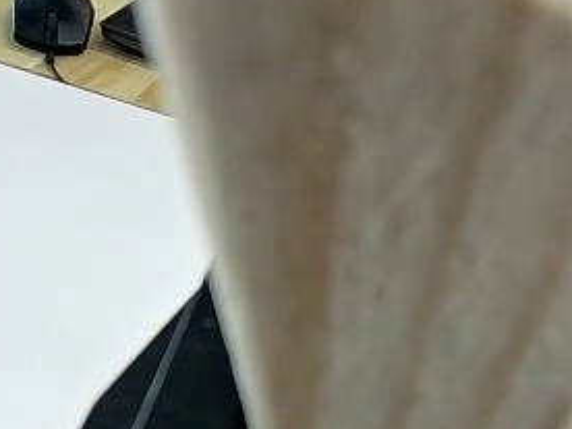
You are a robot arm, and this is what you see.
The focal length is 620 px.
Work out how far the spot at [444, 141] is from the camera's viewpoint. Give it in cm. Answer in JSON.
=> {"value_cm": 4.3}
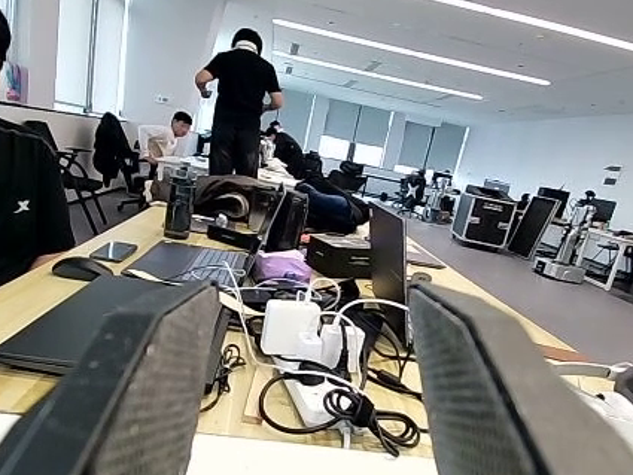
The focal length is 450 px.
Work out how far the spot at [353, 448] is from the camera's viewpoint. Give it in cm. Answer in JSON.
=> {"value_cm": 49.2}
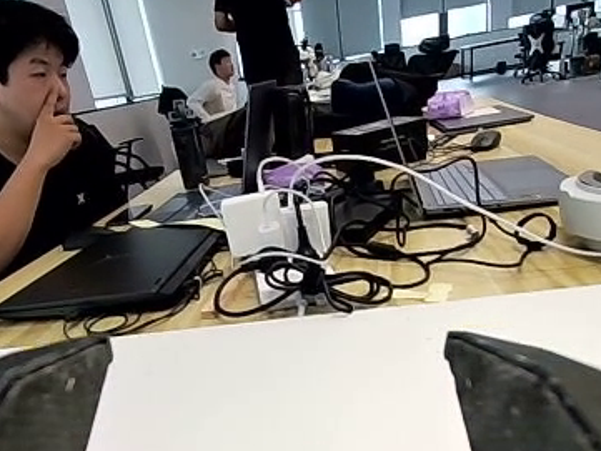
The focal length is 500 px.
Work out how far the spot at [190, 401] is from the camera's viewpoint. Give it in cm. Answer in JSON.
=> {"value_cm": 39.6}
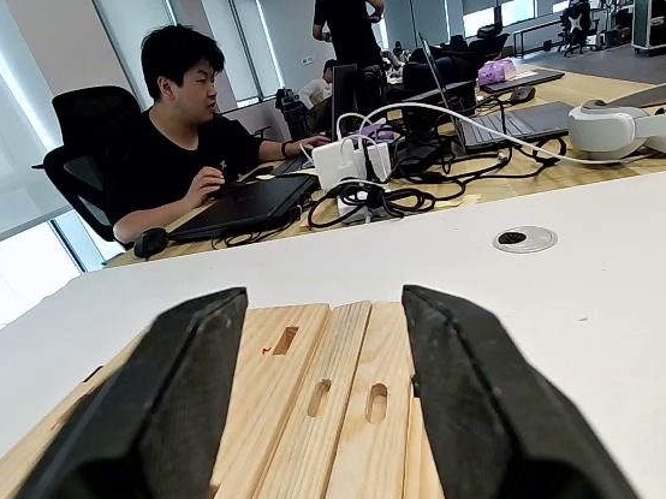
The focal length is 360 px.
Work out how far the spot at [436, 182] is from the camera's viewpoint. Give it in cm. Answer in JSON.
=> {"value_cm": 65.8}
